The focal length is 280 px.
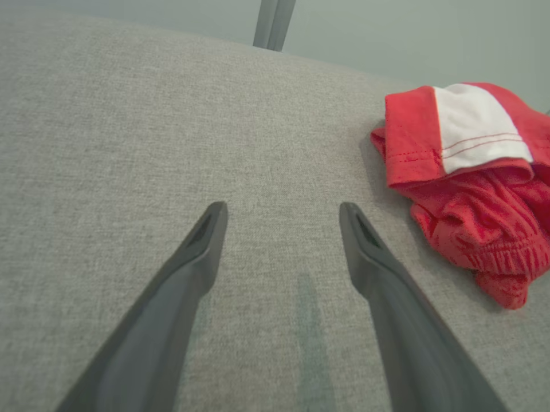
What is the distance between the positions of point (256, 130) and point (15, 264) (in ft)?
0.473

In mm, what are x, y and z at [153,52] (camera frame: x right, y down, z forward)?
(-102, -128, 226)

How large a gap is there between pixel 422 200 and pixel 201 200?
0.412ft

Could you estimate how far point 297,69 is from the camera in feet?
0.944

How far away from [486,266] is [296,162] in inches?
4.64

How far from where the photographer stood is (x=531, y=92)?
0.813 metres

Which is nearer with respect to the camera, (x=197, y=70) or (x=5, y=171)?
(x=5, y=171)

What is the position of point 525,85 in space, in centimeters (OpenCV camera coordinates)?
(74.6, -35.9, 79.0)

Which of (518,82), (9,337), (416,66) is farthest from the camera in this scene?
(518,82)

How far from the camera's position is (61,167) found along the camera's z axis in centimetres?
13.3

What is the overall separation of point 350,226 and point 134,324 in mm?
66

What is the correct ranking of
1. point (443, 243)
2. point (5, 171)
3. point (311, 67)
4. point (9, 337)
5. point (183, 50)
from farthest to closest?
point (311, 67) > point (183, 50) > point (443, 243) > point (5, 171) > point (9, 337)

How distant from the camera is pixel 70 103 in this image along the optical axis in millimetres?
160

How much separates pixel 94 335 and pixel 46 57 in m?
0.198

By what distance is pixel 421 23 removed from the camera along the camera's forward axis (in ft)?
2.029

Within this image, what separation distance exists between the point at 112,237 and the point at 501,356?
0.197 meters

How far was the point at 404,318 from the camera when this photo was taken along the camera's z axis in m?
0.063

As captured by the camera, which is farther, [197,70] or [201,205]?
[197,70]

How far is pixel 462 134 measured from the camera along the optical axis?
14.9 centimetres

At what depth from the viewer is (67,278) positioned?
0.347 ft

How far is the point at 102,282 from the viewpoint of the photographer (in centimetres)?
10.8

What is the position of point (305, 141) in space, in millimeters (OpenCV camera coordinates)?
(21, -46, 198)

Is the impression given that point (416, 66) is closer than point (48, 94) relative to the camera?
No
